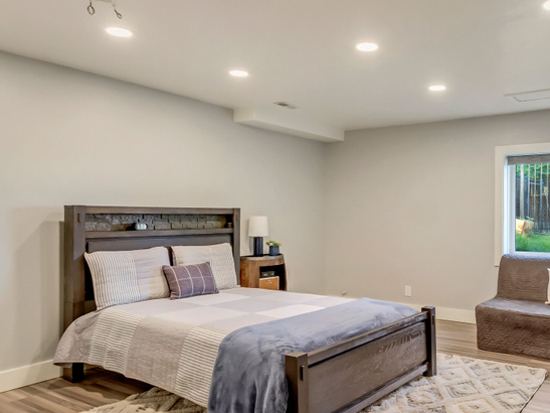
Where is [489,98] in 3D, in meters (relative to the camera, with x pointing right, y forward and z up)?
(2.11, 4.27, 1.07)

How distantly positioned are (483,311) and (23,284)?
3827 millimetres

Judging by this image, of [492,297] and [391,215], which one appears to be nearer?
[492,297]

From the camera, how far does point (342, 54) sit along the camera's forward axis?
3.33 m

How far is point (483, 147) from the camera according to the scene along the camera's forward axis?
5.05 m

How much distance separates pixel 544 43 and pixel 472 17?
0.73 metres

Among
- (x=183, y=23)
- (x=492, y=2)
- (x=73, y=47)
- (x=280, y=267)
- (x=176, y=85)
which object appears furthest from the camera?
(x=280, y=267)

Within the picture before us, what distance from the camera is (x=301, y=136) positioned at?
6.16 metres

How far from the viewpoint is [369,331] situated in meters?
2.93

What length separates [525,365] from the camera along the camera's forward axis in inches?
142

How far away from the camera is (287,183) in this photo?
6013 millimetres

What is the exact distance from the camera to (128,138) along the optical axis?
4.50 metres

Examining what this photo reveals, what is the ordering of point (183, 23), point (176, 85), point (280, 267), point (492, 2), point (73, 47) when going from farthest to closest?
point (280, 267)
point (176, 85)
point (73, 47)
point (183, 23)
point (492, 2)

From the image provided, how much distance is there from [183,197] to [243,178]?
0.83m

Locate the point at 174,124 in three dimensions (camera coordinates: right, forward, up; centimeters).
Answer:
(-93, 484, 80)

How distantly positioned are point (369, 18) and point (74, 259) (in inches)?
112

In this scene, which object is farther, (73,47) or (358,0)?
(73,47)

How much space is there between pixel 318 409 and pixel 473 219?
11.2ft

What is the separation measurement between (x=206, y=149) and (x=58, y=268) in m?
1.78

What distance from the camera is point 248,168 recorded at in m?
5.52

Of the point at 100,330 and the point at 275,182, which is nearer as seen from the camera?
the point at 100,330

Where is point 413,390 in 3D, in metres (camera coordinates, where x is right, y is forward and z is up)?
(1.01, 3.22, -1.34)

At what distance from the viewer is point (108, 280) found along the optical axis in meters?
3.89
